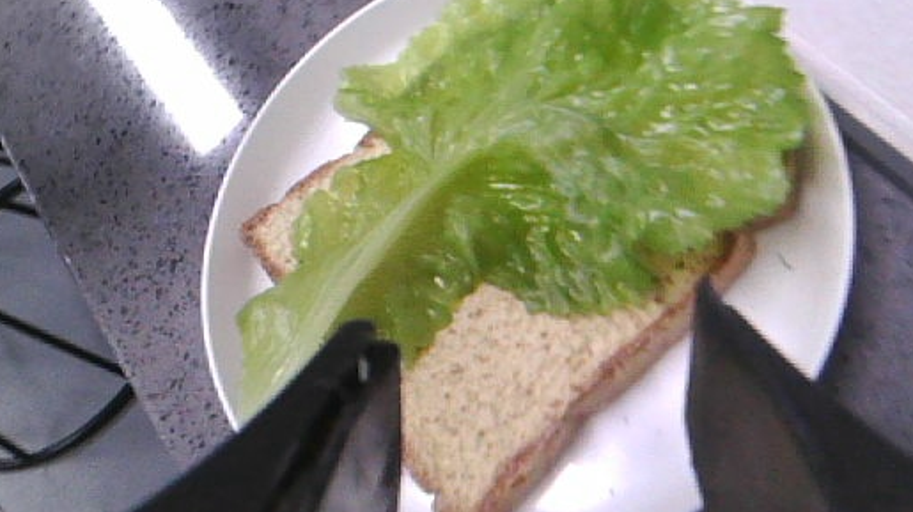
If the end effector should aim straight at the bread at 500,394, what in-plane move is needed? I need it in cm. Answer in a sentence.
You'd go 0.9 centimeters to the left and 6.7 centimeters down.
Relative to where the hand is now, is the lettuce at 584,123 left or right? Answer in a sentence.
Pretty sure it's right.
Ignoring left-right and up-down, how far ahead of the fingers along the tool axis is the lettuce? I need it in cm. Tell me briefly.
The lettuce: 11.1 centimeters.
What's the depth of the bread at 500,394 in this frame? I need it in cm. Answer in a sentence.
I'd say 22.0 centimeters.
